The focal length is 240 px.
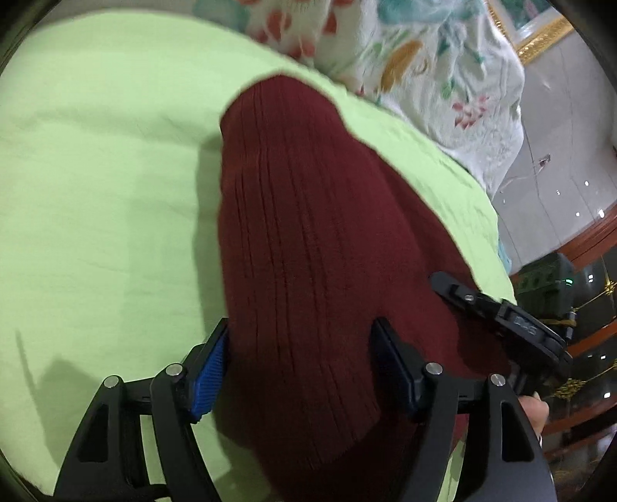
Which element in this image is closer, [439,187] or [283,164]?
[283,164]

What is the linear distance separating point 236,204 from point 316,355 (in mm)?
80

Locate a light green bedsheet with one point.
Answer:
(96, 193)

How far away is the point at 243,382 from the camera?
9.7 centimetres

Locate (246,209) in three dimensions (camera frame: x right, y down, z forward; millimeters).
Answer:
(-27, -24, 110)

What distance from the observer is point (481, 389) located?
6.1cm

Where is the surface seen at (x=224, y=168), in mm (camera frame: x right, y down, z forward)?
(-47, -55, 130)

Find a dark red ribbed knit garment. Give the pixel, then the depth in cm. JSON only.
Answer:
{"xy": [309, 239], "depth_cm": 10.3}

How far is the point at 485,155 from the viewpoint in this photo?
0.499m

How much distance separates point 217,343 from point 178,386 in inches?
1.18

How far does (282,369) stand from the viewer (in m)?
0.090

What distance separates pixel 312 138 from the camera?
116mm

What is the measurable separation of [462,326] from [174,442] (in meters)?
0.219

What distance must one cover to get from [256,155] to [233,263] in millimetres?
57

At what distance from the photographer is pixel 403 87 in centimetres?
31.4

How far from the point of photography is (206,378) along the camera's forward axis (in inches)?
2.97

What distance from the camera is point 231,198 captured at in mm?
116

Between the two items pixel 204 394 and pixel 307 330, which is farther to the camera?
pixel 307 330

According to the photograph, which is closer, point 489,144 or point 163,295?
point 163,295
